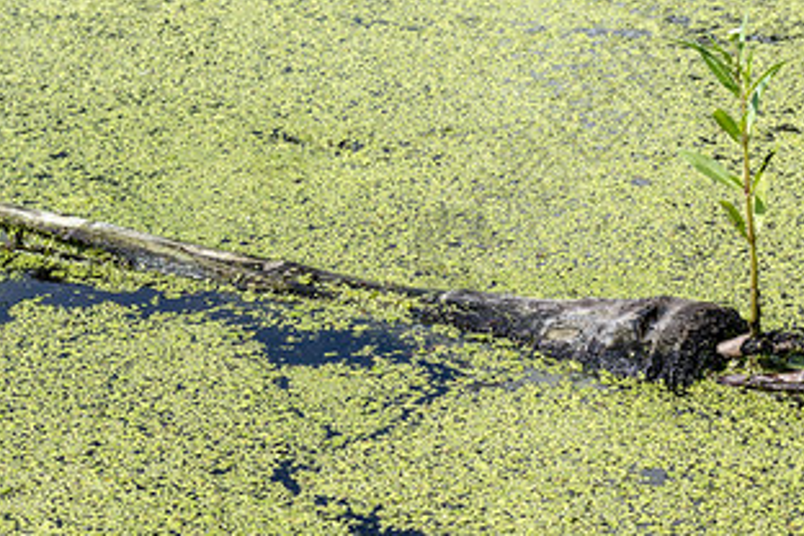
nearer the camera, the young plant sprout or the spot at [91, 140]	The young plant sprout.
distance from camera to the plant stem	1.66 m.
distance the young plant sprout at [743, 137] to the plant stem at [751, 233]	0.08 m.
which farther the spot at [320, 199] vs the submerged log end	The spot at [320, 199].
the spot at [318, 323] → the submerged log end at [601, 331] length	0.25 m.
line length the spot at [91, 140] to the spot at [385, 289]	0.45 m.
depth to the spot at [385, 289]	1.73 m.
